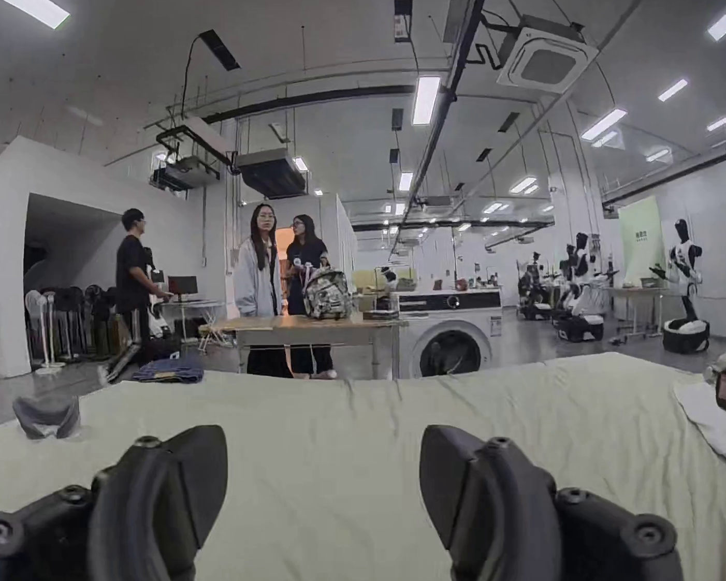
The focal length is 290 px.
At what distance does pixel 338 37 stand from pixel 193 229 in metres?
4.958

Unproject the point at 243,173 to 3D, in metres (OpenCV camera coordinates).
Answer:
(-2.288, -2.324, 5.163)

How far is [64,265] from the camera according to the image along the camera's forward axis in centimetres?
365.7

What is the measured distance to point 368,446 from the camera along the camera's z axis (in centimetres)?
54.1

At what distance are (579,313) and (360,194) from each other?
642.7cm

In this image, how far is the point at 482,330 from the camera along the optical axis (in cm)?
152.9

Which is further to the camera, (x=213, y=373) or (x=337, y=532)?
(x=213, y=373)

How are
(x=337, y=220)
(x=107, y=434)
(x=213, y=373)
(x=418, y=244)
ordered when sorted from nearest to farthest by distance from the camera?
(x=107, y=434) < (x=213, y=373) < (x=337, y=220) < (x=418, y=244)

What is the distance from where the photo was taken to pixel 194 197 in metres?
5.773

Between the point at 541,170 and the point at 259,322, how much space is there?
7.891 m

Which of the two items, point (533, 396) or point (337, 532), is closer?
point (337, 532)

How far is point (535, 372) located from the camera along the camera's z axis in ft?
2.959

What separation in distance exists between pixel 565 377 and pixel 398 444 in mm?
648

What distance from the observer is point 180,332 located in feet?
15.499

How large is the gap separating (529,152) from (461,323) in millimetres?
7420

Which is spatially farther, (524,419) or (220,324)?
(220,324)

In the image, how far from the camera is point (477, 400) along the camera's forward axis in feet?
2.445

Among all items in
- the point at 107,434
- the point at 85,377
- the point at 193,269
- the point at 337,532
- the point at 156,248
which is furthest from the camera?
the point at 193,269

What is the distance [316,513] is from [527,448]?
0.408 m

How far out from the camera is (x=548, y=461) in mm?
414

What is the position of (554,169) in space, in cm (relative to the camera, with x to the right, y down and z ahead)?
(467.9, -285.3, 583.7)

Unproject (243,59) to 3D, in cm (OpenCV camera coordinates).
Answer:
(-199.3, -428.0, 399.8)

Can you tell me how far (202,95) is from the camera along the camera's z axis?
4.585 m
